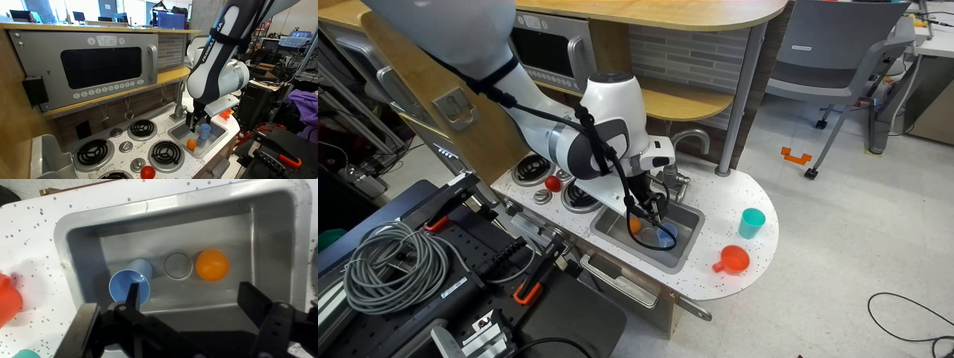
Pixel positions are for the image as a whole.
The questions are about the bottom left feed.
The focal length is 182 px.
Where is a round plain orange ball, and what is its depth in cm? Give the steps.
Pixel: (212, 265)
Edges: (196, 260), (229, 269)
Apparent span = √((229 − 196)² + (269 − 260)²) = 34 px
Physical span ≈ 4.0 cm
Depth = focal length × physical span / apparent span = 182 × 4.0 / 34 = 21.4 cm
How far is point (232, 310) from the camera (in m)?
0.254
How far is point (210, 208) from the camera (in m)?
0.232
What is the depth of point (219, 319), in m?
0.246
